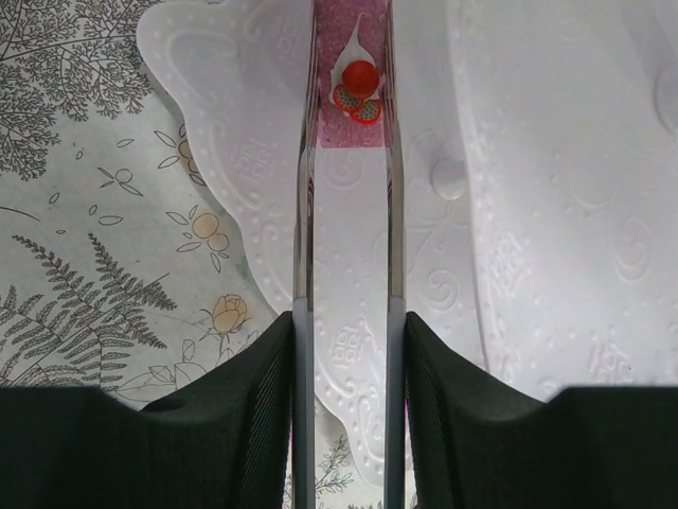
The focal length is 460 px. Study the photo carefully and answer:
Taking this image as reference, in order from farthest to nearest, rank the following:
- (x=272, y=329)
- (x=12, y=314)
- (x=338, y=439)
1. (x=338, y=439)
2. (x=12, y=314)
3. (x=272, y=329)

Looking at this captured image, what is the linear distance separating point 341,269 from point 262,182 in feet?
0.195

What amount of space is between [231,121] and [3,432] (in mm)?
200

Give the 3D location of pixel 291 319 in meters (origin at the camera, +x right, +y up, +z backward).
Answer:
(-0.014, -0.019, -0.133)

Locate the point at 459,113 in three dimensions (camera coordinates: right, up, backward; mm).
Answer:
(69, 80, -257)

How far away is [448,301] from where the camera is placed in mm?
258

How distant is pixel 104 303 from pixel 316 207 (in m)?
0.108

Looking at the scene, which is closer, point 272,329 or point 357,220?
point 272,329

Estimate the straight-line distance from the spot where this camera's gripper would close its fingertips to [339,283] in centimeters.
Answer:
8.8

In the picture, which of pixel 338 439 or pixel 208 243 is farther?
pixel 338 439

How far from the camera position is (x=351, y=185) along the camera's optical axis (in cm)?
24.0

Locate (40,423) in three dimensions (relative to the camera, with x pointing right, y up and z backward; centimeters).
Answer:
(-2.2, -1.2, -3.3)

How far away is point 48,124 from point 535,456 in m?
0.227

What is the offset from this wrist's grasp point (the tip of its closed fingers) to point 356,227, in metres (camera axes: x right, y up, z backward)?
(0.005, 0.034, -0.092)

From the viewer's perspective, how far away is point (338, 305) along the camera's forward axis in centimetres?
23.6

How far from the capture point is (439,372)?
0.091m

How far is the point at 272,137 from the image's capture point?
22.6 cm

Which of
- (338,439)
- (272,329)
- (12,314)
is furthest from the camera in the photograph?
(338,439)

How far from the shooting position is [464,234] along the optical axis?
261 mm

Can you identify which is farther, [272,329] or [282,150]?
[282,150]

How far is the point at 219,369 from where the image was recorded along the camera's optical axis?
96 millimetres

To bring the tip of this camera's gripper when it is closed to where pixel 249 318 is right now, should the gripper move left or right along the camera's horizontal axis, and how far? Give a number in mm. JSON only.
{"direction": "left", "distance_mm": 49}

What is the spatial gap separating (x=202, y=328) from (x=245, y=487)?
0.160 metres

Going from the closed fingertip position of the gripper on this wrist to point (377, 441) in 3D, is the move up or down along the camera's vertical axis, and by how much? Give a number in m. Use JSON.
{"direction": "down", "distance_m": 0.081}

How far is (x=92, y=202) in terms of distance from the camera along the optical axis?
20.7 cm

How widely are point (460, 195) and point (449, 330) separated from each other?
0.077 m

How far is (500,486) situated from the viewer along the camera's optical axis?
0.176 ft
